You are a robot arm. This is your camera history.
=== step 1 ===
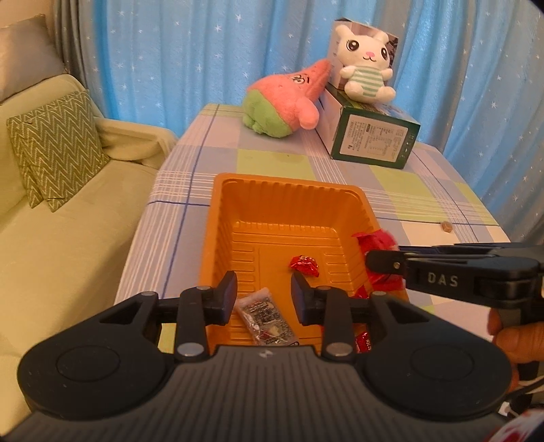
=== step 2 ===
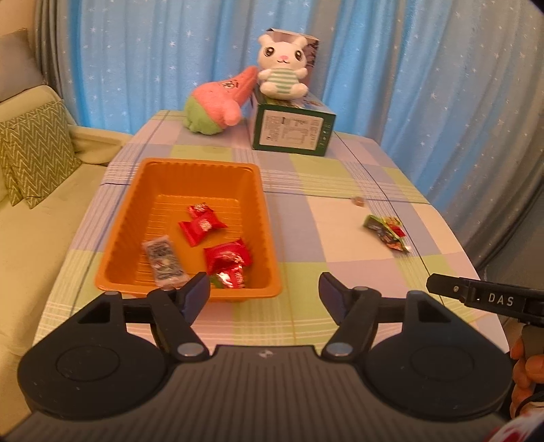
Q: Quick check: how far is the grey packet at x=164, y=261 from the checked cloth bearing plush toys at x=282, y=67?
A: 51.4cm
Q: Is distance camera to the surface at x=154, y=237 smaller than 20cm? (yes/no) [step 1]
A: No
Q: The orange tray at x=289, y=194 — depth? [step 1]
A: 35.3cm
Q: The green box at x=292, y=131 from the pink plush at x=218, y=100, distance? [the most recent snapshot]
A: 21.2cm
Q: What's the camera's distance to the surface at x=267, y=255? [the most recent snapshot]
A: 31.2cm
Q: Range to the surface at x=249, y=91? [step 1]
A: 55.2cm
